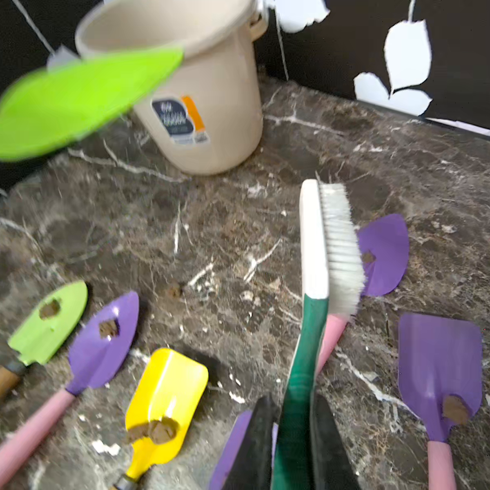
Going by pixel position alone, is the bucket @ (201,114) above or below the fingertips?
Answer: above
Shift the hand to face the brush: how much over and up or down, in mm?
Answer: 20 mm right, 24 mm up
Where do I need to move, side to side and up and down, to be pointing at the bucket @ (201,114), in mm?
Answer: 106 mm left, 78 mm up
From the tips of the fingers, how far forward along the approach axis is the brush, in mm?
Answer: about 46 mm
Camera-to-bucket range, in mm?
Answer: about 332 mm
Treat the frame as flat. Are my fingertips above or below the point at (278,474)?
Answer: above
